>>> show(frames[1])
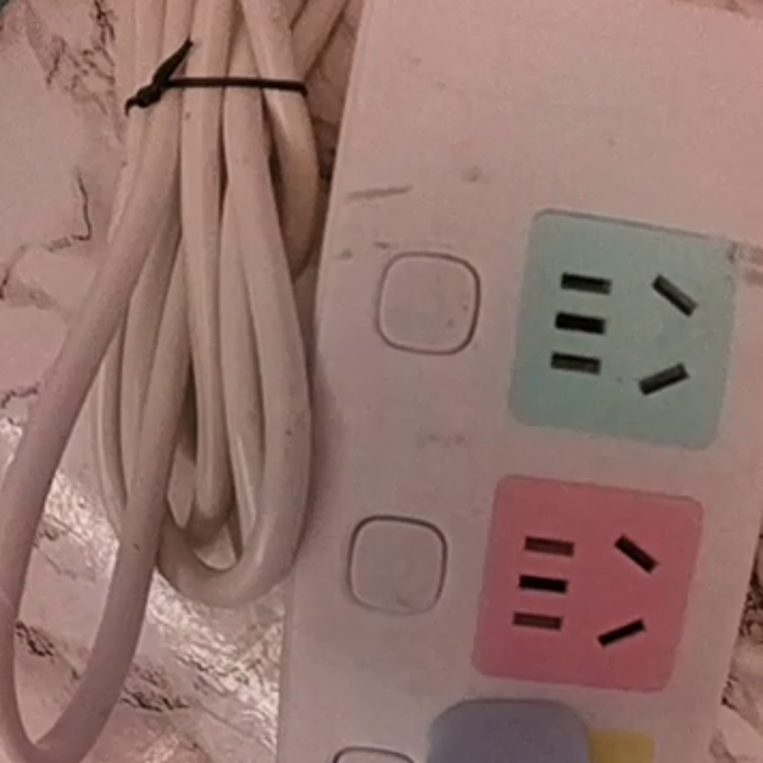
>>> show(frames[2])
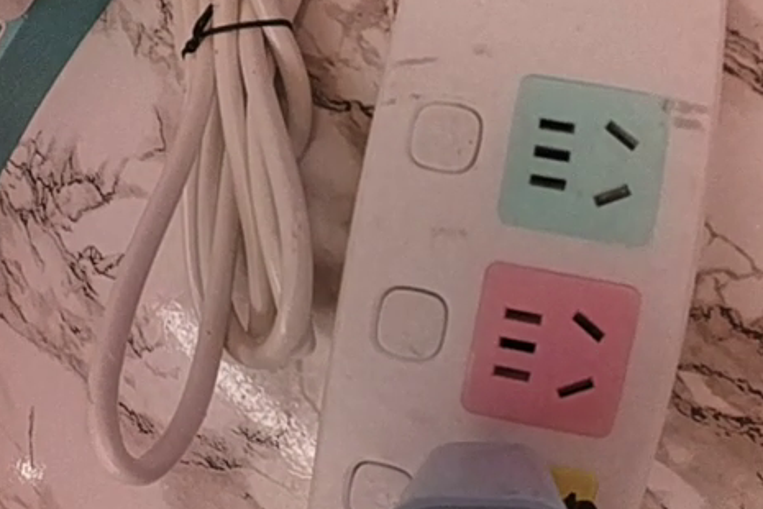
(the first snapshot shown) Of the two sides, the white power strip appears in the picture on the right.
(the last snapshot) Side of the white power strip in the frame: right.
